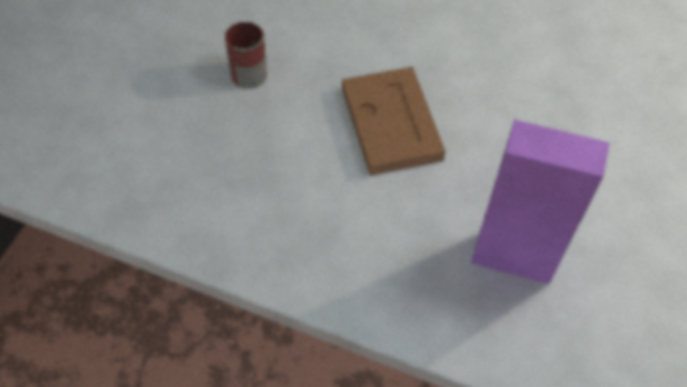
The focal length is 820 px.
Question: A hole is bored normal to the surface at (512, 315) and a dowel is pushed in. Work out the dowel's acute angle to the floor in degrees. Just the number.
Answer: 90

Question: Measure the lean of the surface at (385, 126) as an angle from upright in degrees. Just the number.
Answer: 89

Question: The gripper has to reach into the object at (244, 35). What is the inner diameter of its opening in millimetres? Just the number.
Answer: 47

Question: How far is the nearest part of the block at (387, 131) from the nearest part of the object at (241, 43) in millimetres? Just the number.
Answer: 104

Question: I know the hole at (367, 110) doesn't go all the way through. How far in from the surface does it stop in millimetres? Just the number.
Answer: 6

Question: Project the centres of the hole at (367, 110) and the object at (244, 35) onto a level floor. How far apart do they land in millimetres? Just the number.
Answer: 179

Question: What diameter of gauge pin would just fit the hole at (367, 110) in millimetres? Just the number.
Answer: 25

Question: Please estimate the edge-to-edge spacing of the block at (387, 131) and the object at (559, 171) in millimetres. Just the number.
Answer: 113

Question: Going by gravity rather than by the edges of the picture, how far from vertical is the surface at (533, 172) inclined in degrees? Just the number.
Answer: 0

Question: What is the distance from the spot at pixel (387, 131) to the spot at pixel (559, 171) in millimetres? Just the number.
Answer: 308

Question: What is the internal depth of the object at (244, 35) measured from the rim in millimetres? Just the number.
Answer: 70

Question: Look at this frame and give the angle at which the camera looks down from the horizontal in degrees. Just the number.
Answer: 56

